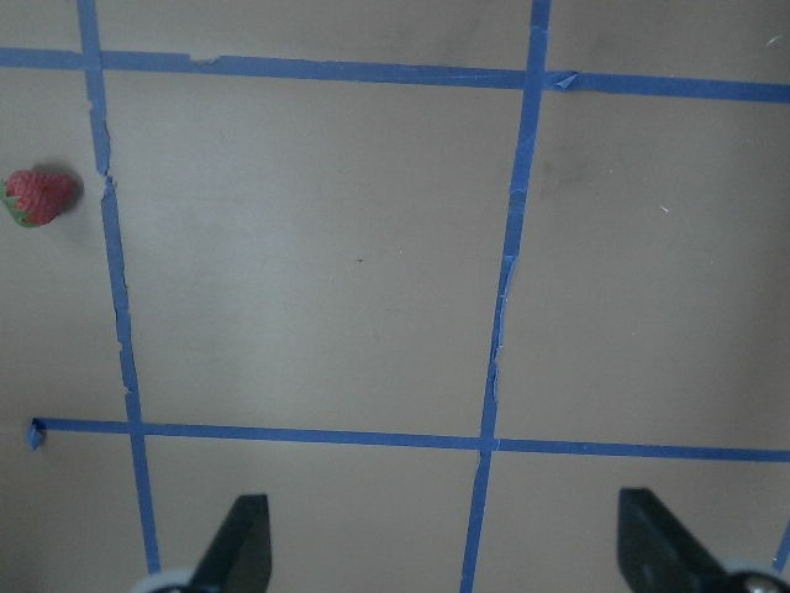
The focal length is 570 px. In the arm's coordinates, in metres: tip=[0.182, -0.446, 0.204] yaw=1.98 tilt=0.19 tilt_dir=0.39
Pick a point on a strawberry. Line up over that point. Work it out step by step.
Strawberry: at (37, 197)
Where the gripper would land: (419, 293)
Offset right in the picture ≈ -0.215 m
Offset up in the picture ≈ 0.068 m
Picture right, in the arm's axes = (cos(yaw), sin(yaw)) = (cos(1.98), sin(1.98)) = (-0.398, 0.917)
Picture up, in the arm's axes = (-sin(yaw), cos(yaw)) = (-0.917, -0.398)
Move = offset right × picture right + offset up × picture up = -0.215 × (-0.398, 0.917) + 0.068 × (-0.917, -0.398) = (0.023, -0.224) m
New position = tip + move = (0.182, -0.446) + (0.023, -0.224) = (0.205, -0.670) m
Length of the move = √(0.023² + (-0.224)²) = 0.225 m
Lined up to begin with (within 0.02 m)? 0.225 ≥ 0.02, so no
